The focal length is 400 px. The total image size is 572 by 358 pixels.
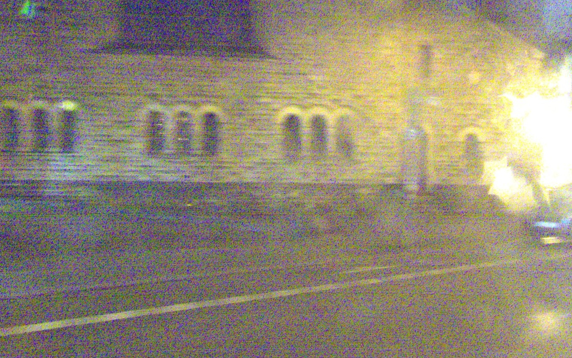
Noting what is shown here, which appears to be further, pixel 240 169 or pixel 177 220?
pixel 240 169

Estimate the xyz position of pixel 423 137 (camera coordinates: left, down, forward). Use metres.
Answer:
(-6.07, -1.73, 17.38)

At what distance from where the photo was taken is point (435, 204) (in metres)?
15.4

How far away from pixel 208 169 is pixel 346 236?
7657 mm

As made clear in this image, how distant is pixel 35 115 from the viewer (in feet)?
52.9

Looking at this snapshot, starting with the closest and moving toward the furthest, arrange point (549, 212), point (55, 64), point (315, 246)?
1. point (315, 246)
2. point (549, 212)
3. point (55, 64)

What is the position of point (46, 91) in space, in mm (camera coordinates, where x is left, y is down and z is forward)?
(9007, -3166, 15730)

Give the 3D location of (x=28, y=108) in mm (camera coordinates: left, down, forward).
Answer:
(9695, -2549, 15754)

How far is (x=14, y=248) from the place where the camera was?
7.84 meters

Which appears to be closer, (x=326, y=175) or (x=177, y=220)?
(x=177, y=220)

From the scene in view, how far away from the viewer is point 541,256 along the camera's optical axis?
7.76 meters

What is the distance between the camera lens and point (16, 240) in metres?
8.39

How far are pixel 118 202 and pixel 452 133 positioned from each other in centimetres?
1387

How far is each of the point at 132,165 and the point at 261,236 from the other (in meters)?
8.02

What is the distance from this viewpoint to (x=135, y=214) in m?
12.6

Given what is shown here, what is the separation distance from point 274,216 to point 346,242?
4.49 meters

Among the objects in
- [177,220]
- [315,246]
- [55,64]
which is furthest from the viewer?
[55,64]

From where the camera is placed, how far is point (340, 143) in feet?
53.7

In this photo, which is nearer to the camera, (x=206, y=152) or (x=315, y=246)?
(x=315, y=246)

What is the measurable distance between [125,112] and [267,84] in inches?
220

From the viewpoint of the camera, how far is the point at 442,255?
8.03 m

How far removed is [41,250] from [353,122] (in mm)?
11475

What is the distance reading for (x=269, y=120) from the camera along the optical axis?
15.9 meters
